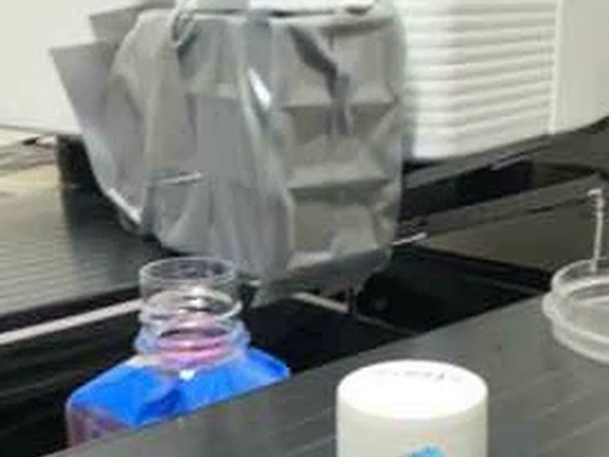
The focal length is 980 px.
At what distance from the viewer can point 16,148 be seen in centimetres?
90.8

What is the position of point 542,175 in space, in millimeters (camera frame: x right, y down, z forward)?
(161, -35, 669)

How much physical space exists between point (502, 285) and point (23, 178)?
37.5 centimetres

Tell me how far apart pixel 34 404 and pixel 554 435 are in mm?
473

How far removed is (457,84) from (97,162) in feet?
0.649

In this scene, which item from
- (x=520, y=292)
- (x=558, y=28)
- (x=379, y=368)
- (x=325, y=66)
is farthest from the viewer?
(x=520, y=292)

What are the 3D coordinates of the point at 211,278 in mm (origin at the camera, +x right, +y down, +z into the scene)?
(-32, 18, 339)

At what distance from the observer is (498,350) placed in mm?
348

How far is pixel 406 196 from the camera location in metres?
0.576

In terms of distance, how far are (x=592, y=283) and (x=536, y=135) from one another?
195 millimetres

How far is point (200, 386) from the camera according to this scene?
12.60 inches

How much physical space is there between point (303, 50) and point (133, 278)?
0.130 metres

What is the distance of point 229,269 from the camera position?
1.130 ft

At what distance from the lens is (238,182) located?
44.4 cm

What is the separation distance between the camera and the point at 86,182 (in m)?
0.694

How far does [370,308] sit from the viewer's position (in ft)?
2.815

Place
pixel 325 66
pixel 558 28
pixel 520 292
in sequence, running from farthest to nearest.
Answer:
pixel 520 292
pixel 558 28
pixel 325 66

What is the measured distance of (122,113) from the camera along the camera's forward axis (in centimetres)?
54.0

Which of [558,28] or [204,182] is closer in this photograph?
[204,182]

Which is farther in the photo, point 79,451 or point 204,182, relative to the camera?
point 204,182

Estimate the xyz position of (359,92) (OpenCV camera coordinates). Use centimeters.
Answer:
(2.5, -6.1, 45.8)

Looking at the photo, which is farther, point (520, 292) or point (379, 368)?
point (520, 292)

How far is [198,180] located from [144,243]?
3.09 inches
